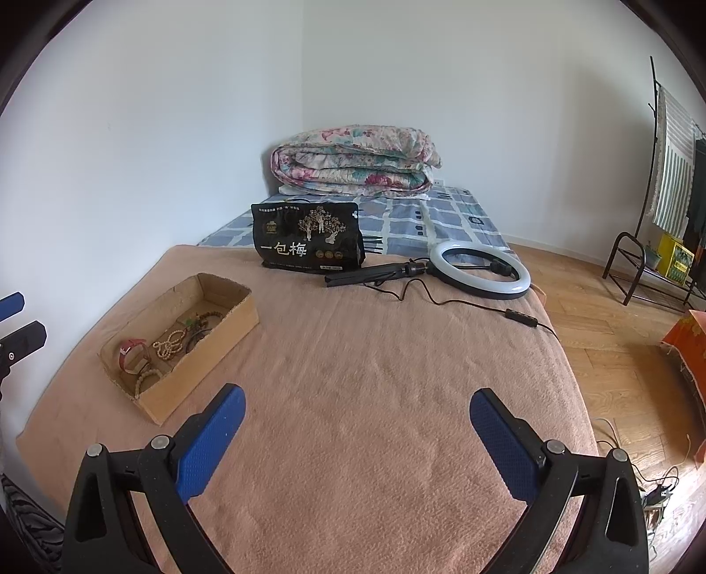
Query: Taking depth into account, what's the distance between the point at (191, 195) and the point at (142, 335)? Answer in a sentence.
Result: Taking depth into account, the point at (191, 195) and the point at (142, 335) are 558 mm apart.
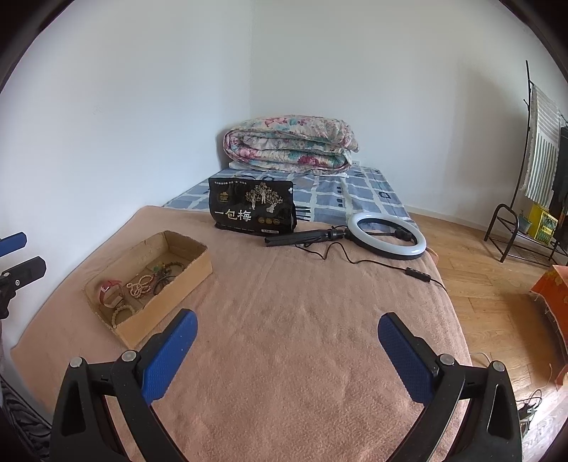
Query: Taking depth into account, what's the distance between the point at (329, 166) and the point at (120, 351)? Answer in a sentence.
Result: Taking depth into account, the point at (329, 166) and the point at (120, 351) are 1181 mm apart.
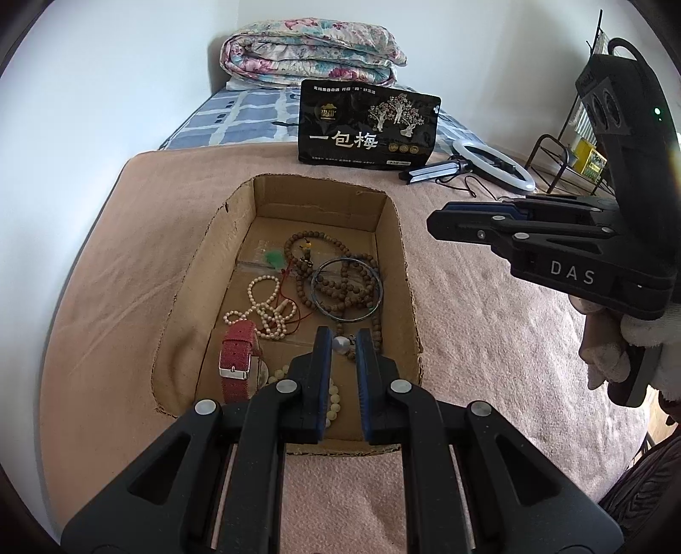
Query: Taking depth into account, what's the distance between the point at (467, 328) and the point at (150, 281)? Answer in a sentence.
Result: Taking depth into account, the point at (467, 328) and the point at (150, 281) are 353 mm apart.
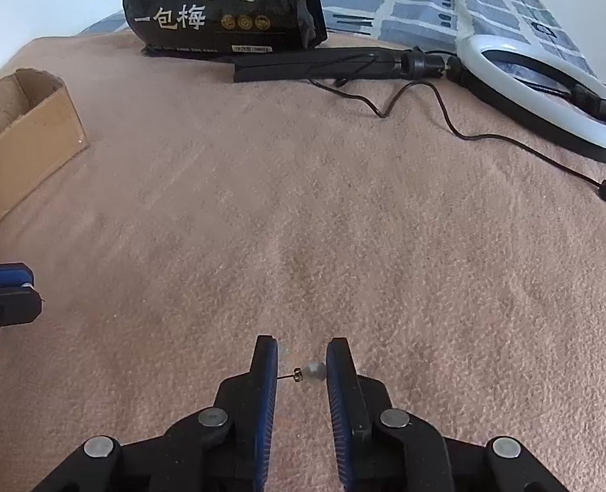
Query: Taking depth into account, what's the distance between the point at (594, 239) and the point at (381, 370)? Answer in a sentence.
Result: Taking depth into account, the point at (594, 239) and the point at (381, 370) are 192 mm apart.
